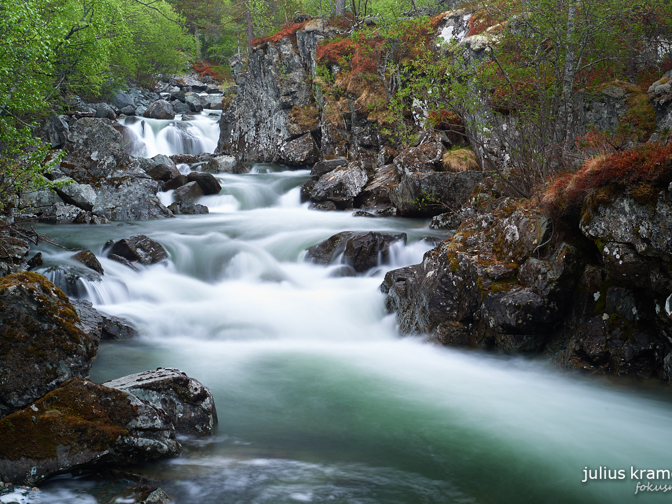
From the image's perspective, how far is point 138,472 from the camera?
410 cm

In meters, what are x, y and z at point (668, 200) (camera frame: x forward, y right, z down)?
(5.75, 4.22, -0.66)

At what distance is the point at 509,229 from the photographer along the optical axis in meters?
8.33

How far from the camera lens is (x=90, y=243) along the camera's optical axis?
13.0 m

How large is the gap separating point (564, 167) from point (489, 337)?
393 cm

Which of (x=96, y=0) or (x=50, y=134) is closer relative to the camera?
(x=96, y=0)

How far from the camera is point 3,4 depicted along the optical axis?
9929 mm

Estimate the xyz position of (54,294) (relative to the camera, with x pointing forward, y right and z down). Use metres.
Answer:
(4.81, -2.93, 0.44)

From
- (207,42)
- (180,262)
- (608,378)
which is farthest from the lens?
(207,42)

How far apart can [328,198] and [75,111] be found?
17061mm

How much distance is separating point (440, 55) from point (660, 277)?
13.5m

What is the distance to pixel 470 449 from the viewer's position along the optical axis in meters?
5.00

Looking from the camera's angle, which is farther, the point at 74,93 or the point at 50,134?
the point at 74,93

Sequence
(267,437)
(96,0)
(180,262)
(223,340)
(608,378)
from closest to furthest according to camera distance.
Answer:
(267,437), (608,378), (223,340), (180,262), (96,0)

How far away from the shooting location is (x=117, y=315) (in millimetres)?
9369

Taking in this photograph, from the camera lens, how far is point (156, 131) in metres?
28.9

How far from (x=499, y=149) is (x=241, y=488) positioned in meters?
14.3

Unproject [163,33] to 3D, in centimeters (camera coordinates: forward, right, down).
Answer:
(4125, -1539, -1956)

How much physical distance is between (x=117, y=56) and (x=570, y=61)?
113 ft

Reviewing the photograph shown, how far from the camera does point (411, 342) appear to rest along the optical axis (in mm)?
8622

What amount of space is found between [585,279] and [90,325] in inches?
314

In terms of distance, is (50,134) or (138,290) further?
(50,134)

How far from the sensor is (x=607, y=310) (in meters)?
6.55
